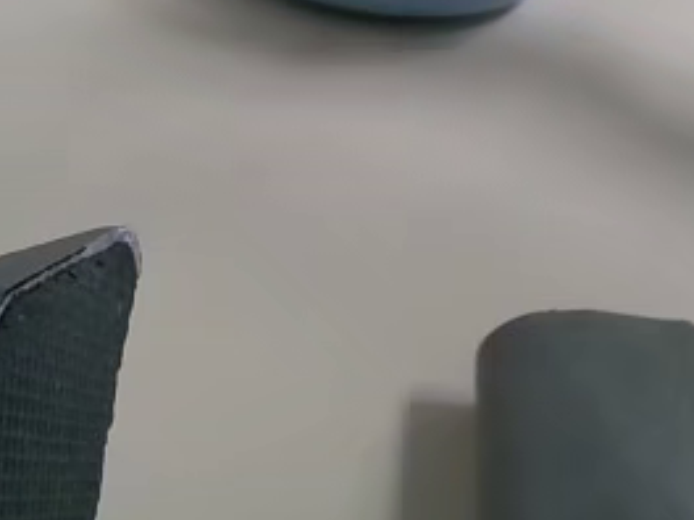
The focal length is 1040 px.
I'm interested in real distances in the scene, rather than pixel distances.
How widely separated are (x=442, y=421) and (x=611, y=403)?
0.169 ft

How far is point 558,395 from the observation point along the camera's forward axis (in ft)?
0.750

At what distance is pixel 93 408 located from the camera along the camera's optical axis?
93 millimetres

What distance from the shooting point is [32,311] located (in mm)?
81

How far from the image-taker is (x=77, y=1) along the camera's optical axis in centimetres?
42.7

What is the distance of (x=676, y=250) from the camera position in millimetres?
337

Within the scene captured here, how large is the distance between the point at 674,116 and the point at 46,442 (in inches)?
14.73

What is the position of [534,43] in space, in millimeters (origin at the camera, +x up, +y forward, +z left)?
(97, 456, -84)

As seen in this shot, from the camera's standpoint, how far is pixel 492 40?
1.483ft

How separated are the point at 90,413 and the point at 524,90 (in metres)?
0.348

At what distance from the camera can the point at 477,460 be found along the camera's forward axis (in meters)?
0.234

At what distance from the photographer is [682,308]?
31.2cm

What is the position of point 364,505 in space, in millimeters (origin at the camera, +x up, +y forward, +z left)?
(-55, 240, -4)

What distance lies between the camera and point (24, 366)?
0.079 meters

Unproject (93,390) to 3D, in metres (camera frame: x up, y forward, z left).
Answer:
(-0.011, 0.093, 0.022)
